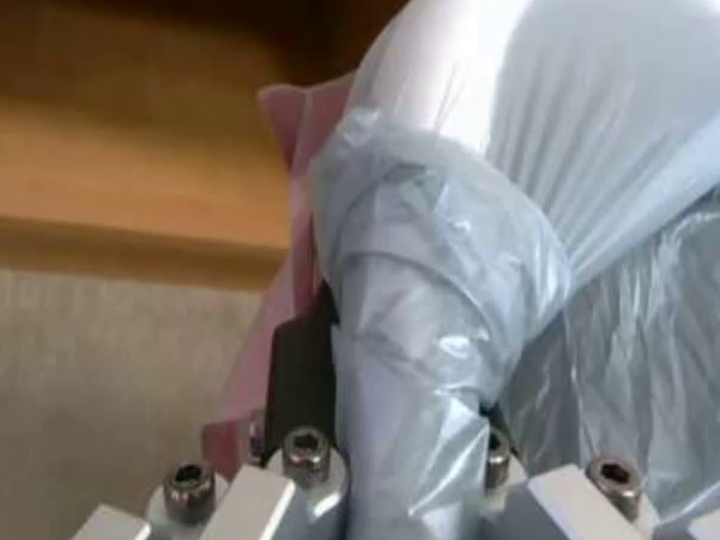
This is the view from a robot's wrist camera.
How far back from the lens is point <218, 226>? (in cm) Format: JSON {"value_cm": 46.8}
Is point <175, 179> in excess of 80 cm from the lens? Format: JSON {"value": false}
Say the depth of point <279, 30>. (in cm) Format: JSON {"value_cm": 61.5}
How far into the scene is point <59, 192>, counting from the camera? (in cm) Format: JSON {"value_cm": 42.7}
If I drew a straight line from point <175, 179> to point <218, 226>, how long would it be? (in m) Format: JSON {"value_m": 0.048}
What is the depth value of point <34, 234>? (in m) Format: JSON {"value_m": 0.437}
